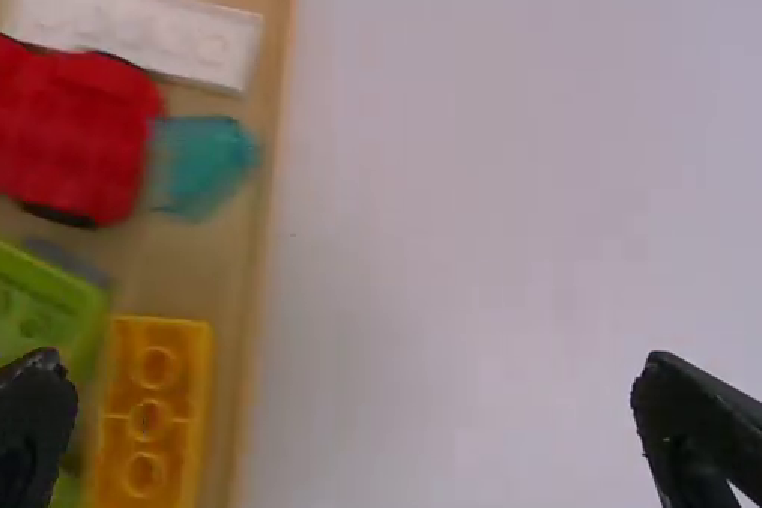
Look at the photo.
Lining up the fingers on the yellow brick at pixel x=151, y=421 means moving them 0.06 m left and 0.08 m down.
Relative to the end effector, the white brick at pixel x=134, y=26 falls on the left.
From the wrist cam's viewpoint, getting the tool on the white brick at pixel x=134, y=26 means going up.
Along the gripper's pointing direction, the yellow brick at pixel x=151, y=421 lies ahead of the fingertips by 0.06 m.
